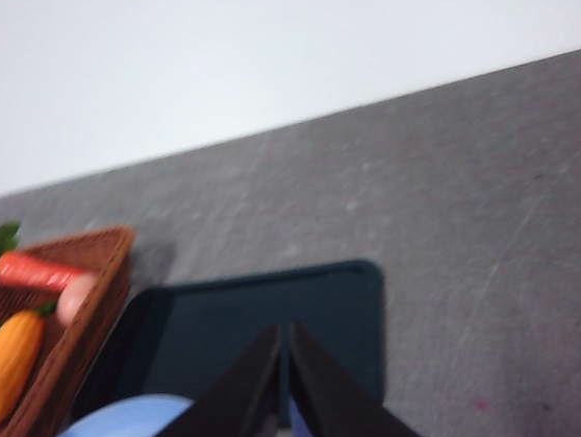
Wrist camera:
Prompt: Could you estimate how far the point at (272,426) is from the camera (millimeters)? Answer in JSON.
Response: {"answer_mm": 101}

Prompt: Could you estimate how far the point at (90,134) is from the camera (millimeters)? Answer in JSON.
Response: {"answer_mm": 812}

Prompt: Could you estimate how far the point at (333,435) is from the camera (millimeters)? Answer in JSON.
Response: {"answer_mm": 71}

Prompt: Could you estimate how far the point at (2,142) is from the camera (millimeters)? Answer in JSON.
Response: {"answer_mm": 847}

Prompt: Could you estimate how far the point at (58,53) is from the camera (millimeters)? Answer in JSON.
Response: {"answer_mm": 734}

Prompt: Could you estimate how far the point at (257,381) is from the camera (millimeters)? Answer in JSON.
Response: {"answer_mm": 88}

